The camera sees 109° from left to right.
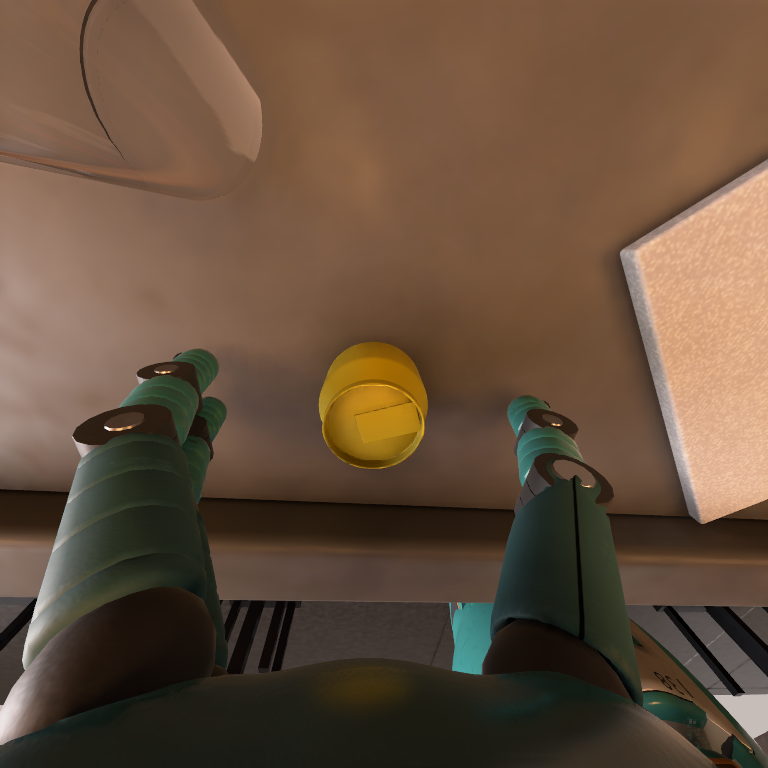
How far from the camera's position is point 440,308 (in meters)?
0.136

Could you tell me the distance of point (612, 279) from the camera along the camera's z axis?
0.133 m

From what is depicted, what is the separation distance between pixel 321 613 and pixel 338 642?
1.410ft

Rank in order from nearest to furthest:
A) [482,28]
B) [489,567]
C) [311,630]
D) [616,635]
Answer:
[616,635]
[482,28]
[489,567]
[311,630]

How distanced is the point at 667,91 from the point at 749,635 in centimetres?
219.4

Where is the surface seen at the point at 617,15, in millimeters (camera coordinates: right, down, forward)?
(81, -128, 95)

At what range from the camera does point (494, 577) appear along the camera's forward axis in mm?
176

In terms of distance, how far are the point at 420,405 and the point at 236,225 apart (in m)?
0.110

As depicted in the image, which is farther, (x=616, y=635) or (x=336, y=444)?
(x=336, y=444)

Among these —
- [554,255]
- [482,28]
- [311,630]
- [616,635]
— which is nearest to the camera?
[616,635]

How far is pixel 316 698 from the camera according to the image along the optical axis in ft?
0.086

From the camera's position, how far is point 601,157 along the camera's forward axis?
0.113 metres

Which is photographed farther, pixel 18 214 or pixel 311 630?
pixel 311 630

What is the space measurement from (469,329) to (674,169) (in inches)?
4.06

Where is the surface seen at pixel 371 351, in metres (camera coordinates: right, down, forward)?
(-0.005, -0.014, 0.117)

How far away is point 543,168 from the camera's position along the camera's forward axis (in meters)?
0.113

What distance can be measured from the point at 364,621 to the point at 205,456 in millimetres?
2562

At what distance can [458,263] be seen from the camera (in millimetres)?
128

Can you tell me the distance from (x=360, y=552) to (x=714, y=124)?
0.257 metres

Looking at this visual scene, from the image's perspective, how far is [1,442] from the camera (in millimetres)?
160

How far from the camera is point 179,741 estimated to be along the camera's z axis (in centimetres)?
2.3

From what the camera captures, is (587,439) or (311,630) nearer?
(587,439)

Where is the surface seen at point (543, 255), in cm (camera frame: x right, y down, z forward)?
(7.4, -6.0, 12.8)
